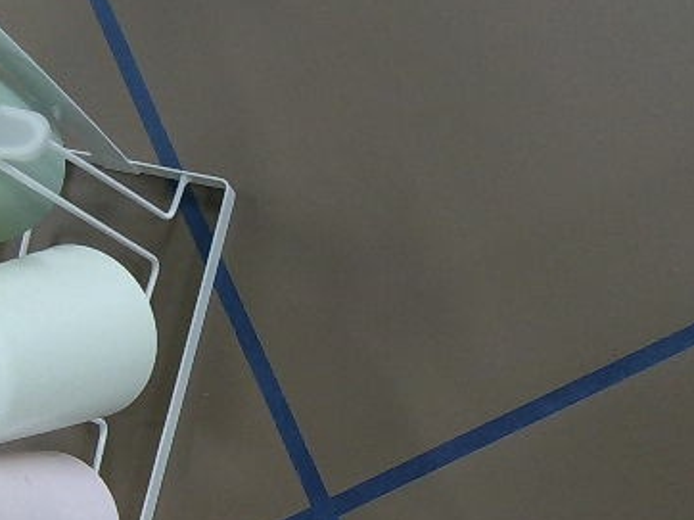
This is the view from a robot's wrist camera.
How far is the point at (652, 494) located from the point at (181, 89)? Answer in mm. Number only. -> 322
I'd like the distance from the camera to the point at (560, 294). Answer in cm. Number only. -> 44.3
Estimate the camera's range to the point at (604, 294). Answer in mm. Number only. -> 440
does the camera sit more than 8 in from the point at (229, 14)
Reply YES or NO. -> YES.
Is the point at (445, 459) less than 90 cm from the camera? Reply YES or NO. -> YES.
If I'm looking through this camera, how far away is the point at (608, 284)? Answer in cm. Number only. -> 44.1
